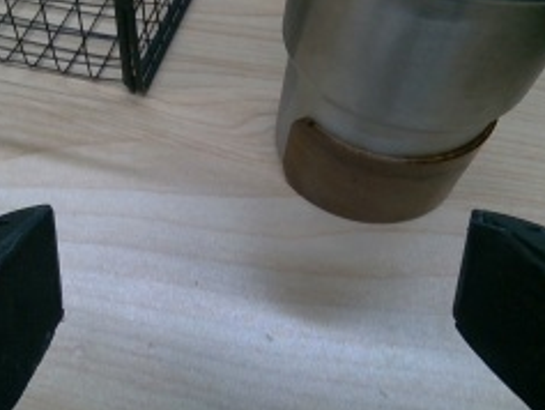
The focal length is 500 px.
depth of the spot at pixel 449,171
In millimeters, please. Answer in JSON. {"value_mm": 155}
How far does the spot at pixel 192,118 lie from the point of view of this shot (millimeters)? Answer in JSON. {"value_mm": 187}
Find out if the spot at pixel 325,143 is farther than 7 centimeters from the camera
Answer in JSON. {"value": true}
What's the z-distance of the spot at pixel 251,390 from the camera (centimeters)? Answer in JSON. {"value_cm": 13.3}
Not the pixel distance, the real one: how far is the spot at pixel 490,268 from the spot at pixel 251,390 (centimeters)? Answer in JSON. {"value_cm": 7.4}
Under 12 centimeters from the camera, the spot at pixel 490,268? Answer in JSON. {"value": true}
